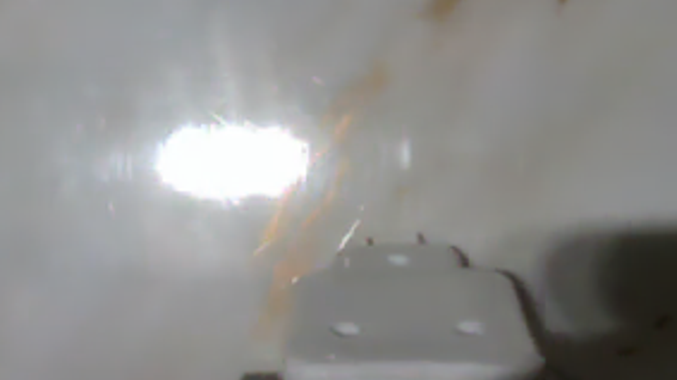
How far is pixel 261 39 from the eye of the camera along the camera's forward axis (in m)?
0.264

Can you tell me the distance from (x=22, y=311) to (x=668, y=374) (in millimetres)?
153

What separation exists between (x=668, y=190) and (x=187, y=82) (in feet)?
0.378

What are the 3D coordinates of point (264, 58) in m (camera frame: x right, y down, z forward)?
(-0.018, -0.032, 0.264)

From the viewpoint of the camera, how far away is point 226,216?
263mm

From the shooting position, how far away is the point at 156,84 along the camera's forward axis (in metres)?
0.265

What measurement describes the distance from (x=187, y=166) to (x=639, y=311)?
0.362 ft

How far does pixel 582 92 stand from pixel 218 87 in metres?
0.086

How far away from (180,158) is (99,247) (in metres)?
0.030

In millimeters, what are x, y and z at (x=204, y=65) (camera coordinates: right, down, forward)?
(-33, -31, 264)

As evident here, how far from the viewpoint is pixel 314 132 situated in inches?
10.34

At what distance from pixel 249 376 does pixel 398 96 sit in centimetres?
7.6

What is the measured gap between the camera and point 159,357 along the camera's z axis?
262 mm

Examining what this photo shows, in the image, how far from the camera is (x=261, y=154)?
26.3 centimetres

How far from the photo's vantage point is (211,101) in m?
0.264

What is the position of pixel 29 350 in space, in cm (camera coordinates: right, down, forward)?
(-7.6, 4.0, 26.4)

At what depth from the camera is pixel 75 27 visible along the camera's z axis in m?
0.266

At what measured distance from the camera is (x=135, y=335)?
0.263 metres
